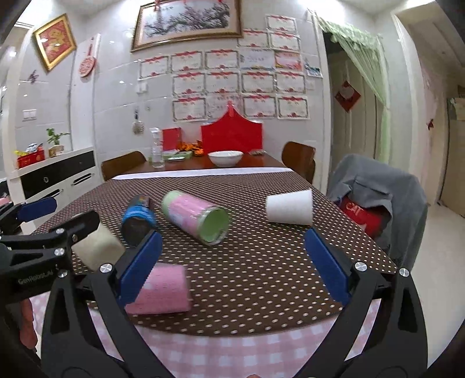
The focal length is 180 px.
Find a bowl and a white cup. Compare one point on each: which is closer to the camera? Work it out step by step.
Bowl: at (225, 158), depth ≈ 81.7 cm
White cup: at (291, 208), depth ≈ 31.7 cm
Comparison: 31.7 < 81.7
Answer: white cup
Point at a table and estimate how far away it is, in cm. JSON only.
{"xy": [261, 291], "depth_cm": 19.1}
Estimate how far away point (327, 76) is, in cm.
124.3
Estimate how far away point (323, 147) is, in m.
1.426
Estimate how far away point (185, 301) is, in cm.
14.7
